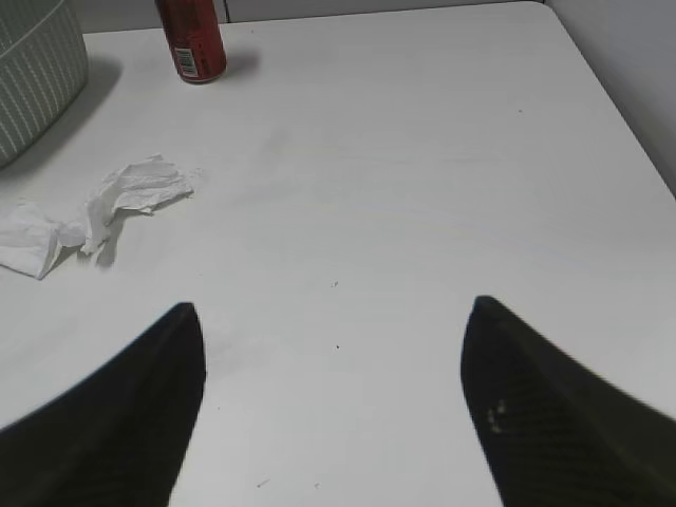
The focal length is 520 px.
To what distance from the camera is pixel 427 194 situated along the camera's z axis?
451 millimetres

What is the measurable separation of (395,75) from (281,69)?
0.127 metres

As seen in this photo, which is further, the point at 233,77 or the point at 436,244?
the point at 233,77

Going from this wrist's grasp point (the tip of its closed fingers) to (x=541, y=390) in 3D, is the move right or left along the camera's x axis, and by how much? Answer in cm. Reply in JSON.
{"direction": "right", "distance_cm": 3.3}

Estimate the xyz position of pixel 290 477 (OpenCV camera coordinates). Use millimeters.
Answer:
(-29, 145, 310)

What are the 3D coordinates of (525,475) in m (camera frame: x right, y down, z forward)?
(0.032, 0.042, 0.090)

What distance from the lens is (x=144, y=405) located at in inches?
3.42

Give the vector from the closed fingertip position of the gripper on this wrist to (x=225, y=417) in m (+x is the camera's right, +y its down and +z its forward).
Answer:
(-0.073, 0.092, 0.214)

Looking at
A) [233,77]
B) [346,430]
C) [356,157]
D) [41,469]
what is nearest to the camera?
[41,469]

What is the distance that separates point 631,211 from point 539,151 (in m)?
0.094

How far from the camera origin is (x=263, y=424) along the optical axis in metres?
0.331

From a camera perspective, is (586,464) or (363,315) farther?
(363,315)

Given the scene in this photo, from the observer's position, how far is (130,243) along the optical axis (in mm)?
429

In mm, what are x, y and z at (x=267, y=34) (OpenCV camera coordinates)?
(-87, -240, 625)

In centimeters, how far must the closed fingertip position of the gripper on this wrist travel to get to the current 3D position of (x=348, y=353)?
24.5

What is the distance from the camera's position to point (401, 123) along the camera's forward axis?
0.513 metres

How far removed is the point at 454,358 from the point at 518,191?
0.172 metres

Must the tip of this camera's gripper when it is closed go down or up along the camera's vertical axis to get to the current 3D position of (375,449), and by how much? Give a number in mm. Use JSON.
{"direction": "down", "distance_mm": 106}

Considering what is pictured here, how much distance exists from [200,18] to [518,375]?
517mm

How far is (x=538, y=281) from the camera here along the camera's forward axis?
0.390 m

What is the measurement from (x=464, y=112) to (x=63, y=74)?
400mm

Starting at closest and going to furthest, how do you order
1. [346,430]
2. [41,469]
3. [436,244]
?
[41,469], [346,430], [436,244]

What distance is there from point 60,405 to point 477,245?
0.368 m

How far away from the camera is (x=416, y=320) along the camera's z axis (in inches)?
14.71

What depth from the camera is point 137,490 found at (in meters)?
0.084

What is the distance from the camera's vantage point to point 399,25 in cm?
62.5

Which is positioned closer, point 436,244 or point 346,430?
point 346,430
